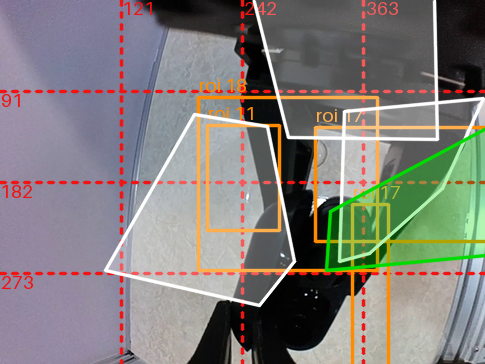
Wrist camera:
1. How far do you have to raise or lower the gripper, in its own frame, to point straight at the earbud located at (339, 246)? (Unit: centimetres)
Up by 3.0 centimetres.
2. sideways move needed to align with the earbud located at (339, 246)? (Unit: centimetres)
Right by 3.4 centimetres.
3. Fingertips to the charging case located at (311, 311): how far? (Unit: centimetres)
About 2.7 centimetres.
